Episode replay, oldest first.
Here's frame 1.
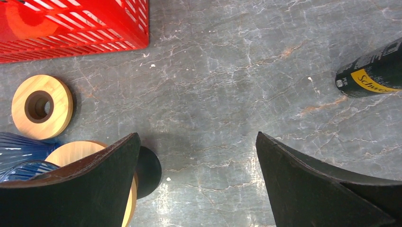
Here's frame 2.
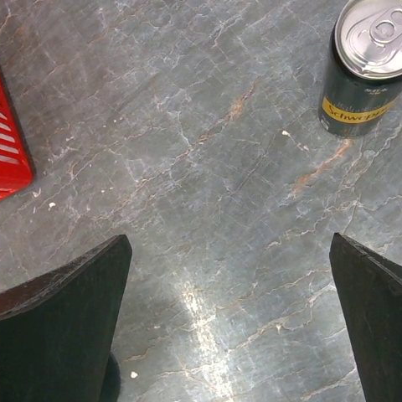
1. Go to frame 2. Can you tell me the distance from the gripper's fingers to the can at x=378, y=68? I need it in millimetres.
133mm
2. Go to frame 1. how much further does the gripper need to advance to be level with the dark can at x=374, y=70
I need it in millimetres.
102mm
